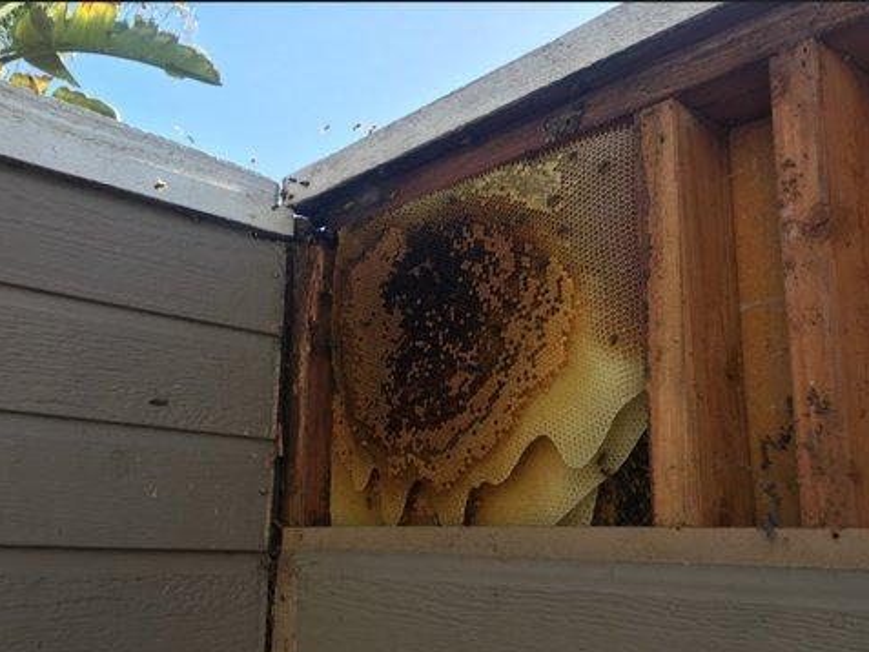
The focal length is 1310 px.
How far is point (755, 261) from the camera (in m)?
1.245
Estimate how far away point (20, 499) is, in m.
1.350
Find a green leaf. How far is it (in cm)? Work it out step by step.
Location: (86, 102)
Edge pixels: (55, 91), (119, 115)
Apparent size = √((119 - 55)² + (115 - 91)²) = 68 px
Real size ≈ 11.6 cm
Distance from the camera = focal length × real size / apparent size = 1310 × 11.6 / 68 = 223.5 cm
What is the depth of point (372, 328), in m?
1.516
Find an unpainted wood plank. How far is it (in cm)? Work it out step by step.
Location: (837, 294)
Edge pixels: (815, 42), (858, 523)
Apparent size = √((858 - 815)² + (523 - 42)²) = 483 px
Real size ≈ 41.7 cm
Distance from the camera = focal length × real size / apparent size = 1310 × 41.7 / 483 = 113.1 cm
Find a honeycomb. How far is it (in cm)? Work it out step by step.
Location: (492, 343)
Edge pixels: (398, 521), (620, 124)
Apparent size = √((620 - 398)² + (521 - 124)²) = 455 px
Real size ≈ 47.4 cm
Distance from the camera = focal length × real size / apparent size = 1310 × 47.4 / 455 = 136.5 cm
